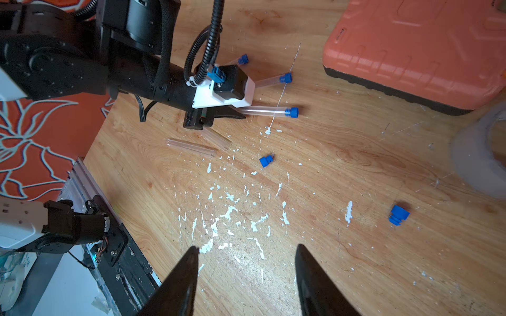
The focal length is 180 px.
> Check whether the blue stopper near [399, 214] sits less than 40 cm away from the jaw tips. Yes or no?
yes
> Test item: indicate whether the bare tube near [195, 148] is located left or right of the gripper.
left
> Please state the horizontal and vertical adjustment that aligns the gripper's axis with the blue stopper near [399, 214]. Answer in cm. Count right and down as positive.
[18.3, 6.9]
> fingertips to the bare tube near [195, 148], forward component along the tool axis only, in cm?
28.9
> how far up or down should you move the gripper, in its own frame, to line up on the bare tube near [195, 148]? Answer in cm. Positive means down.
7.5
